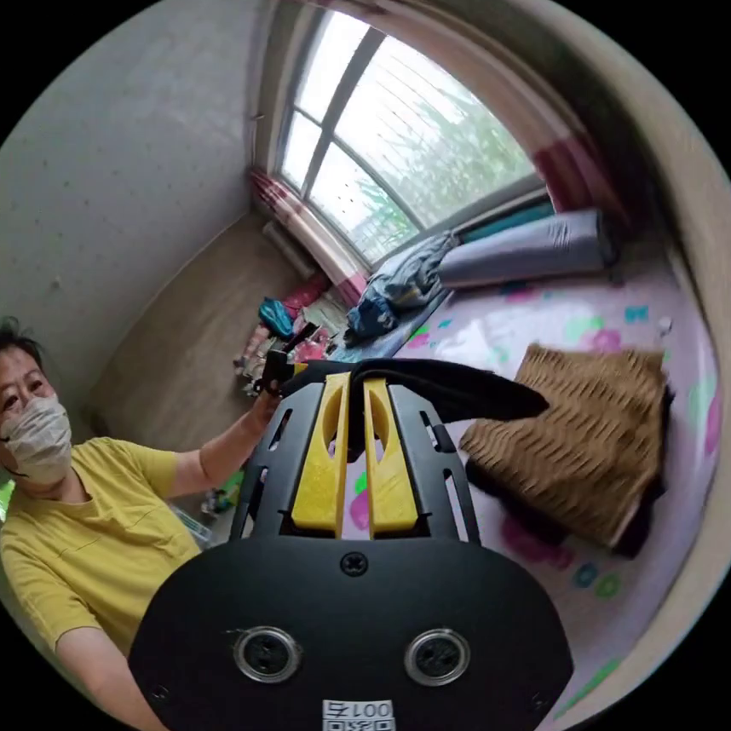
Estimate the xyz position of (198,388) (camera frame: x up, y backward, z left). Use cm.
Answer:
(-28.9, -270.6, 220.0)

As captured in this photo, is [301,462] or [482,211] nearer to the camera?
[301,462]

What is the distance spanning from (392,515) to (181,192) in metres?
2.828

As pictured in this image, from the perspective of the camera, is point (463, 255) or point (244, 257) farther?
point (244, 257)

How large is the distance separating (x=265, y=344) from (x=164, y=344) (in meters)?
1.507

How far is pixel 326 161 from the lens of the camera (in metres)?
1.785

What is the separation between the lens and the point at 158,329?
2446 mm

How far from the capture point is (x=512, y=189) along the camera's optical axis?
1095 mm

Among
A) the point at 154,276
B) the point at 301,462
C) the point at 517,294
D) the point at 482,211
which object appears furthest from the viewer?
the point at 154,276

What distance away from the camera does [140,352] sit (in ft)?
7.746

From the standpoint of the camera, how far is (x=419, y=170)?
1431 millimetres

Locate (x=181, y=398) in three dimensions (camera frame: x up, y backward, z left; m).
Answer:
(-0.413, -2.621, 2.449)

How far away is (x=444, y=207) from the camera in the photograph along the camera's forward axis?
5.151 ft

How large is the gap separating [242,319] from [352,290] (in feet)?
4.891

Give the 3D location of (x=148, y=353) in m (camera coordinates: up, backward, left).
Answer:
(0.196, -2.415, 2.893)

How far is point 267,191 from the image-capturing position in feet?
6.789

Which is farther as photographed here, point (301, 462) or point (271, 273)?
point (271, 273)

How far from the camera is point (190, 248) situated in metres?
2.353

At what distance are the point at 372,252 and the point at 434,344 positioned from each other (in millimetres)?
1813

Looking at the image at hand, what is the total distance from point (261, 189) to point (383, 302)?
199.7cm

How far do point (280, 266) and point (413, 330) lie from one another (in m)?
2.377

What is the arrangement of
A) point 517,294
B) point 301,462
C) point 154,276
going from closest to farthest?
point 301,462
point 517,294
point 154,276

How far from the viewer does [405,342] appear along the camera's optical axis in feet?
4.575
